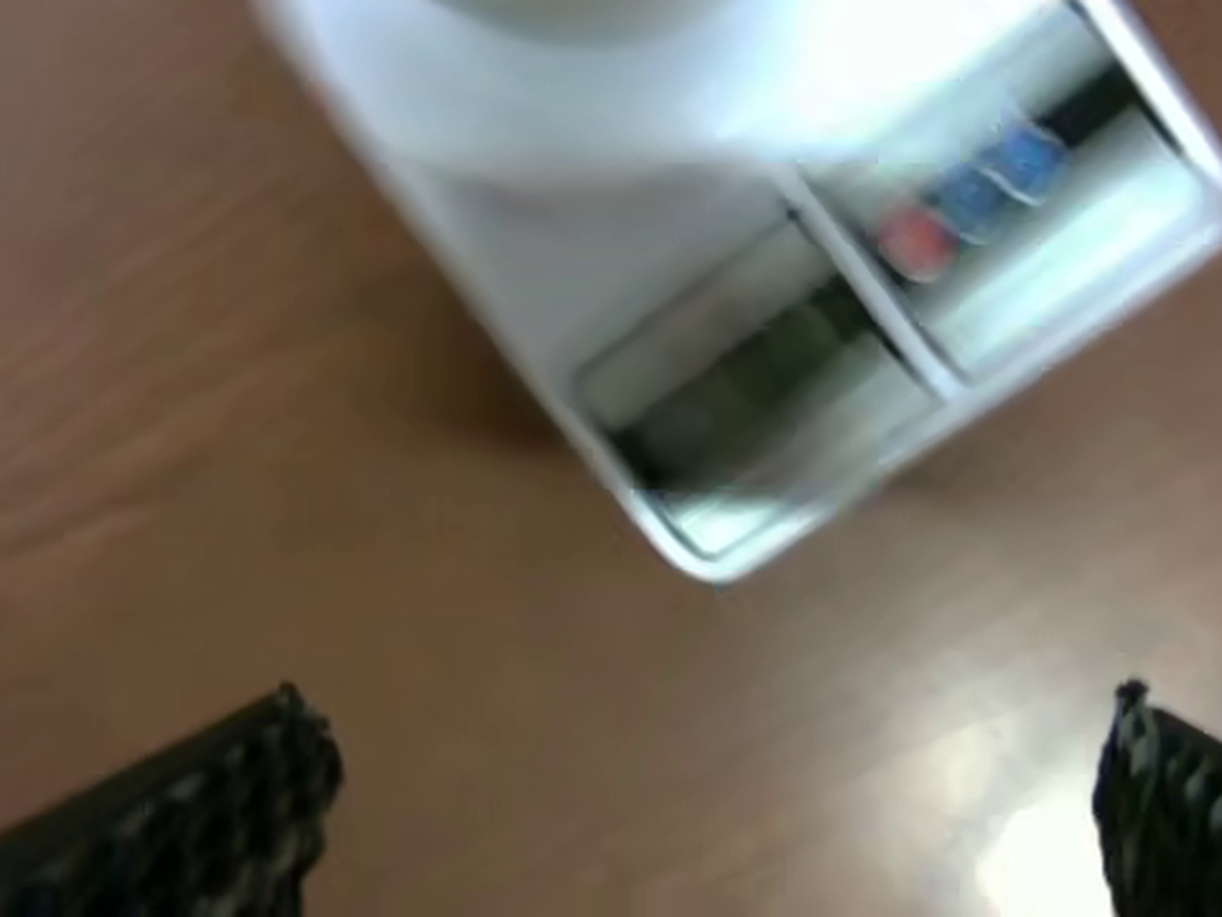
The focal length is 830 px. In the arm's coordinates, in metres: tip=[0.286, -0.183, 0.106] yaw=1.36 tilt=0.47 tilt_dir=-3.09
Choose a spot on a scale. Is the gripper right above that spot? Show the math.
Scale: at (785, 243)
Where the gripper would land: (778, 592)
Error right in the picture: about 0.002 m
Error up in the picture: about 0.082 m
Picture right, in the arm's axes = (cos(yaw), sin(yaw)) = (cos(1.36), sin(1.36)) = (0.209, 0.978)
Picture up, in the arm's axes = (-sin(yaw), cos(yaw)) = (-0.978, 0.209)
Move = error right * picture right + error up * picture up = 0.002 * (0.209, 0.978) + 0.082 * (-0.978, 0.209) = (-0.080, 0.019) m
Target = tip + move = (0.286, -0.183) + (-0.080, 0.019) = (0.206, -0.164) m
Length of the move = sqrt((-0.080)^2 + 0.019^2) = 0.082 m
Lined up (within 0.02 m)? 0.082 >= 0.02, so no
